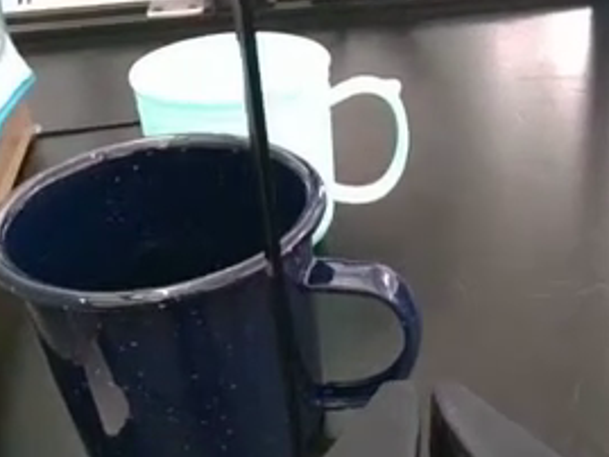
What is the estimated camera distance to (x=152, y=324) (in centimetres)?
19.6

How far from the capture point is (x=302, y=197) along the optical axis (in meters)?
0.236

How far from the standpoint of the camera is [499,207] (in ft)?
1.261

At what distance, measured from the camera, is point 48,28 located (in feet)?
2.279

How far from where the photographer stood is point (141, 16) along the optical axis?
0.705 metres

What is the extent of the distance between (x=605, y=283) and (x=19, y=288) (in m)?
0.244

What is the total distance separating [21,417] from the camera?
28.0cm

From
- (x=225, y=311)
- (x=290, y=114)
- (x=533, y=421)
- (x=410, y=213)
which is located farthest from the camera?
(x=410, y=213)

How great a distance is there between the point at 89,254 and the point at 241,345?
86 mm

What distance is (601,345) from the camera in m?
0.287

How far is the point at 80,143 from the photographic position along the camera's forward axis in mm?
495

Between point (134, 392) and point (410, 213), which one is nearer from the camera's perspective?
point (134, 392)

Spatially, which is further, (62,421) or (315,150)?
(315,150)

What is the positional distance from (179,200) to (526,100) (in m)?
0.313

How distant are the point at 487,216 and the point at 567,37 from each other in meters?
0.302

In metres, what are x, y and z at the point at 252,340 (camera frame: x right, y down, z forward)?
(-0.015, 0.032, 0.210)

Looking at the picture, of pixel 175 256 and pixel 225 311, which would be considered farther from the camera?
pixel 175 256

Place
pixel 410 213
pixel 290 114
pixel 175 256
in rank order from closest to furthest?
pixel 175 256 → pixel 290 114 → pixel 410 213

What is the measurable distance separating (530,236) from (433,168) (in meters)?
0.088

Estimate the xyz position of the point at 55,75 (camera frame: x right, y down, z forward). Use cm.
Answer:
(-19.8, -12.1, 61.3)

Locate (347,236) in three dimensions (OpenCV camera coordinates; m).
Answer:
(0.022, 0.005, 0.372)

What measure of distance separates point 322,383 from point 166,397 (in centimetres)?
6.8

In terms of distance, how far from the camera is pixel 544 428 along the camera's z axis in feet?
0.827
